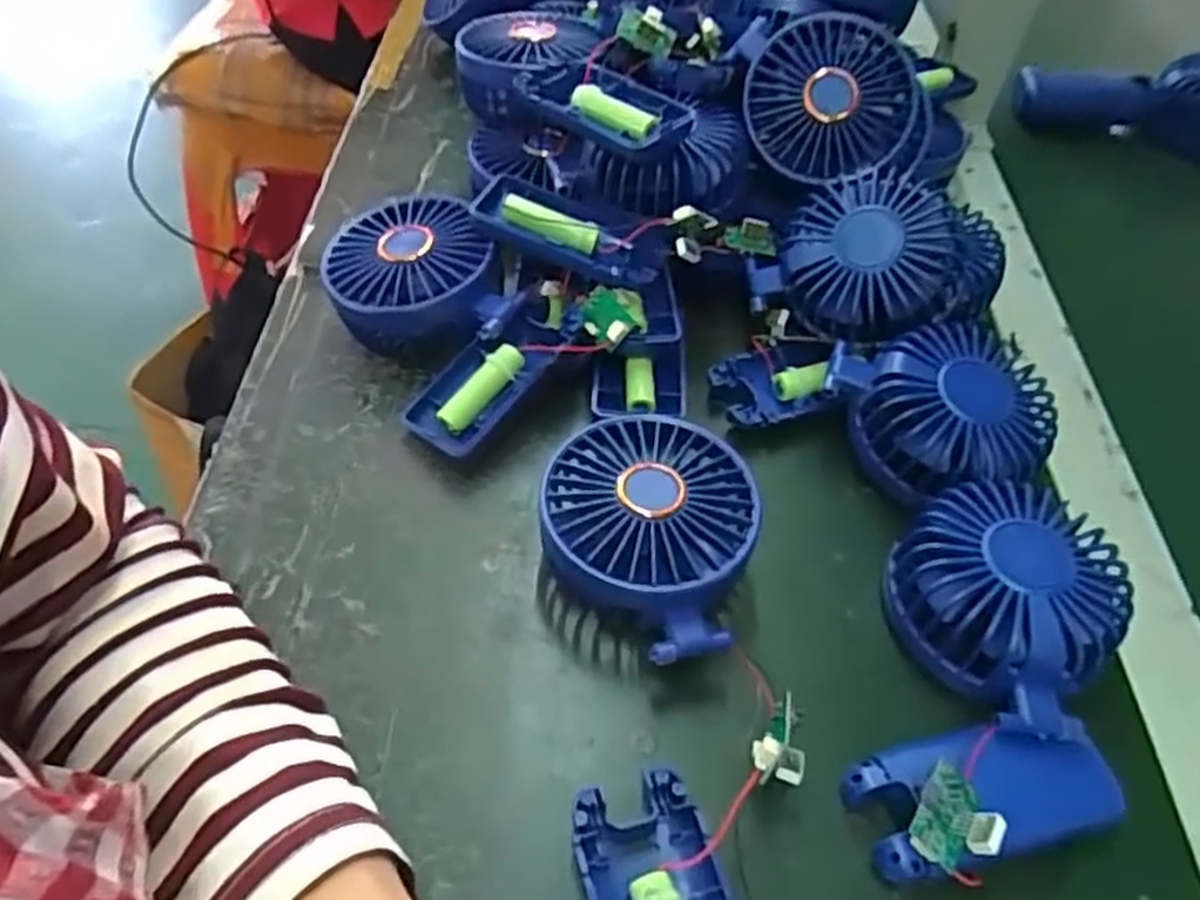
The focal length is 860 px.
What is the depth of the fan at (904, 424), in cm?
40.9
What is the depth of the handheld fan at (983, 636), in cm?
32.4
